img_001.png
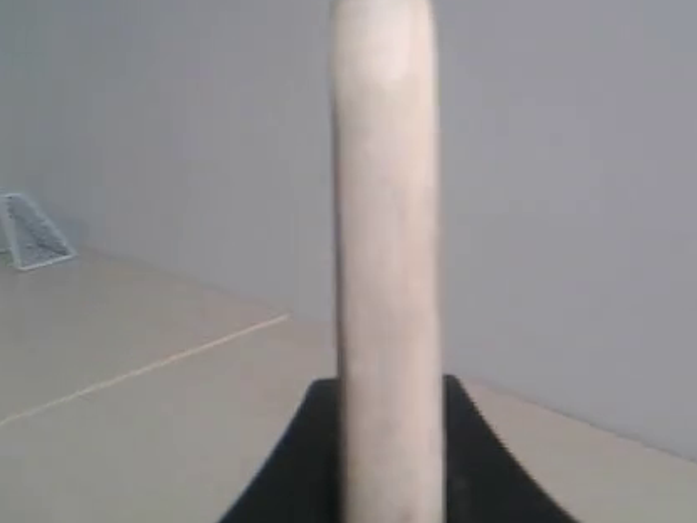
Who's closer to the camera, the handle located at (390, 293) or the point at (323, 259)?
handle located at (390, 293)

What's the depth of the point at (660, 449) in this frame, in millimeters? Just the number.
564

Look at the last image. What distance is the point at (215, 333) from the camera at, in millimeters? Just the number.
902

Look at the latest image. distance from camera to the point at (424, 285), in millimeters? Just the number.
80

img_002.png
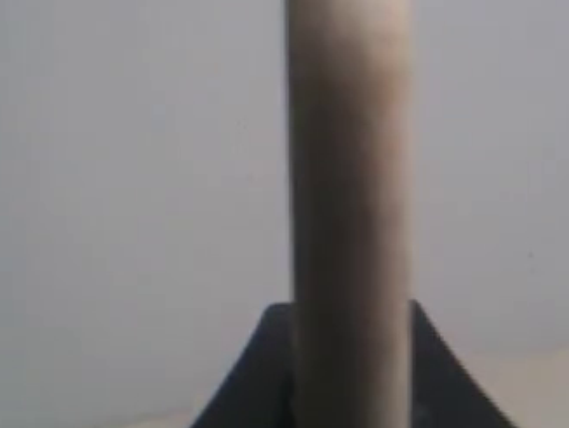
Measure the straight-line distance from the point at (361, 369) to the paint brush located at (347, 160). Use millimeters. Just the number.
19

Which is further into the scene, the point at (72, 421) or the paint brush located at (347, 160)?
point at (72, 421)

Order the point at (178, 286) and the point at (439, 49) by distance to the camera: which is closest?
point at (439, 49)

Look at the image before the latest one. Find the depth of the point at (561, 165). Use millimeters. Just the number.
562

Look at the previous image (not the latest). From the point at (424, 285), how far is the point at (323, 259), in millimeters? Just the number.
758

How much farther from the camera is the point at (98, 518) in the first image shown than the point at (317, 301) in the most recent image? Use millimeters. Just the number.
506

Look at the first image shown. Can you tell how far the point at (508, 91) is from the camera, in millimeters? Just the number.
580

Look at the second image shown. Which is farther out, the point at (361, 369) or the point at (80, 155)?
point at (80, 155)

